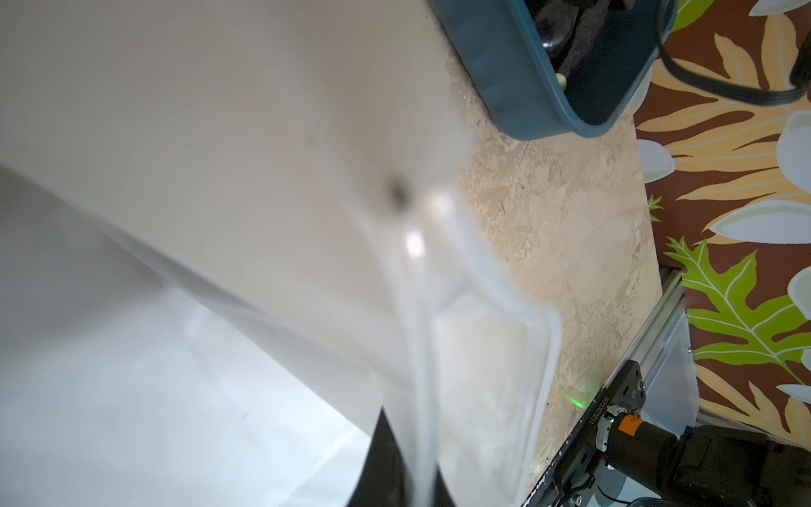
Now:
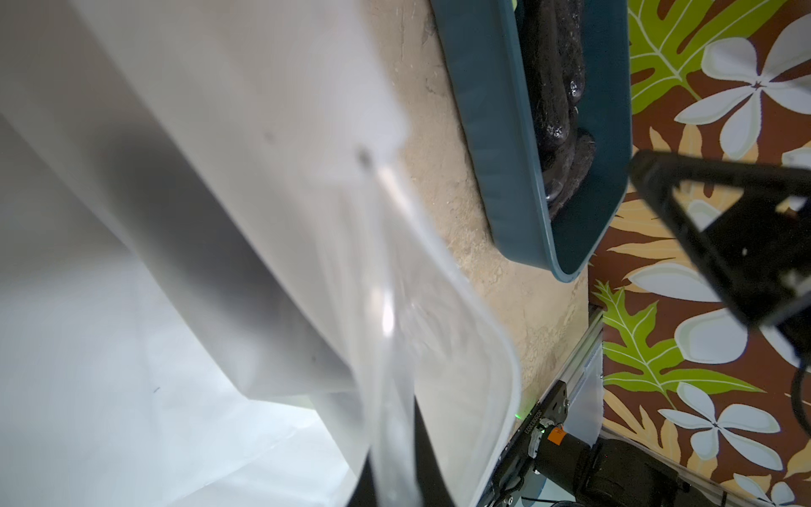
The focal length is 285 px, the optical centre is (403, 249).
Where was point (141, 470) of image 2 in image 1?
[148, 486]
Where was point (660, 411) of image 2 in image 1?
[780, 387]
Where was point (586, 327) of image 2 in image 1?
[660, 294]
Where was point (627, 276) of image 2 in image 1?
[709, 227]
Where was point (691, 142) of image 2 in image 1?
[780, 37]
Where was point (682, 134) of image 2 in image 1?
[764, 32]
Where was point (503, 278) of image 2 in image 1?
[533, 252]
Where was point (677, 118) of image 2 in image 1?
[753, 12]
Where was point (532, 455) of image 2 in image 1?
[602, 448]
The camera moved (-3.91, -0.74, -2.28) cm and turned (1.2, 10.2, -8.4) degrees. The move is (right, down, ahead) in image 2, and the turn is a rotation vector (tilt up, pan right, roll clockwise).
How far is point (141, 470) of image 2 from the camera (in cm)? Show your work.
Same point in image 1: (148, 486)
Lens distortion: small, but non-square pixels can throw off triangulation
Depth by eye ~ 13.5 cm
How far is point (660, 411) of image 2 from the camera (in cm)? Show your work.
Same point in image 1: (780, 387)
Lens distortion: small, but non-square pixels can throw off triangulation
Depth by eye ~ 56.1 cm
